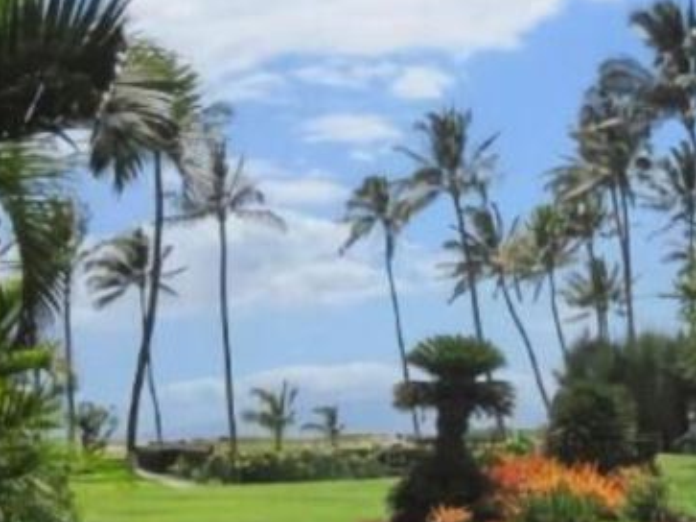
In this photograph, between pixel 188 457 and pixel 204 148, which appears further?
pixel 188 457

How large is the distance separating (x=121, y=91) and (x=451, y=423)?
13.7 m

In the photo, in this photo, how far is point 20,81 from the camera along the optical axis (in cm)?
582

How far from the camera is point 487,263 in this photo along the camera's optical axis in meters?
63.3

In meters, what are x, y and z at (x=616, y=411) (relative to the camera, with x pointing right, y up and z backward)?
(4.21, -2.36, -24.36)

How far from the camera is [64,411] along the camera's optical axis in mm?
6311

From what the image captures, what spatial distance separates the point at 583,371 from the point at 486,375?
24.7 m

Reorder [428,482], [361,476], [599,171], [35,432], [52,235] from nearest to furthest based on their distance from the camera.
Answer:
1. [35,432]
2. [52,235]
3. [428,482]
4. [361,476]
5. [599,171]

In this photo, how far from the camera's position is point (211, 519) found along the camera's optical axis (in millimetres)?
23103

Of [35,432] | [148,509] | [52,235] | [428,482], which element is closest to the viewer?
[35,432]

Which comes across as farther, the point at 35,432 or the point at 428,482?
the point at 428,482

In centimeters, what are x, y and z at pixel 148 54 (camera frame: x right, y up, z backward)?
(-88, 91, -705)

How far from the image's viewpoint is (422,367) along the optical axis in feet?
66.3

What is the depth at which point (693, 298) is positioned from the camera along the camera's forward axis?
44031 millimetres

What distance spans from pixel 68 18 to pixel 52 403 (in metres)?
1.44

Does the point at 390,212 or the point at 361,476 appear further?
the point at 390,212

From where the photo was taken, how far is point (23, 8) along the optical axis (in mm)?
5925

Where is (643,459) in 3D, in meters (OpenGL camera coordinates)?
(4.66, -3.13, -24.50)

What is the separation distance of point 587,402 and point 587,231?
39.7 m

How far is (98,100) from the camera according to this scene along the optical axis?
5.97 metres

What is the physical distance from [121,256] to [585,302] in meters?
20.1

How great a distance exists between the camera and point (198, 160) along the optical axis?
8.58m

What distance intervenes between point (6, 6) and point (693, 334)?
40.3 meters
